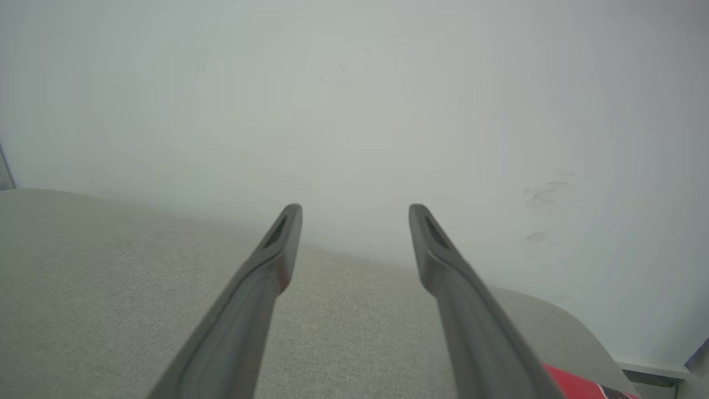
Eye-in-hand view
1. How far back from the lens is the surface at (341, 249)? [inches]
25.6
2. Between the surface at (535, 55) and the surface at (341, 249), how far is it? [inches]
21.2
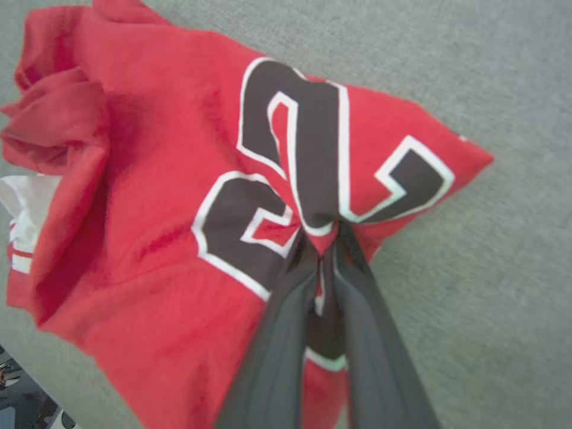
3. How far back from the lens is the surface at (448, 399)? [inches]
4.9
4. Between the surface at (431, 285) and the garment at pixel (150, 238), how far is it? [inches]
5.0
